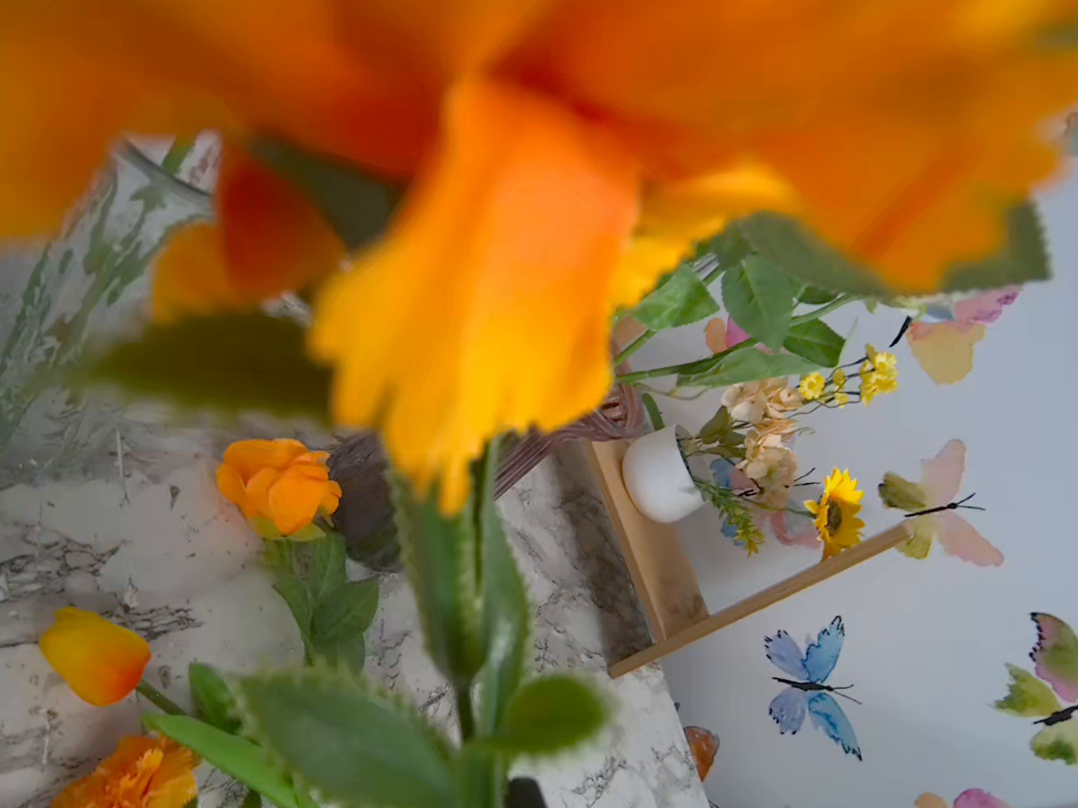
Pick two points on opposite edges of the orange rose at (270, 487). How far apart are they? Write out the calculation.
Real size ≈ 7.2 cm
Edges: (218, 487), (340, 487)
Size in pixels = 340 - 218 = 122 px
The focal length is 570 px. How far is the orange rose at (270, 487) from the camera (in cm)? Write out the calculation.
Depth = focal length · real size / size in pixels = 570 · 7.2 / 122 = 33.6 cm
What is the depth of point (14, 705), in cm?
24.6
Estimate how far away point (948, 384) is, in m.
0.613
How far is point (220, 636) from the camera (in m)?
0.322
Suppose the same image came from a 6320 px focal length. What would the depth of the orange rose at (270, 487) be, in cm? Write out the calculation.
Depth = focal length · real size / size in pixels = 6320 · 7.2 / 122 = 373.0 cm
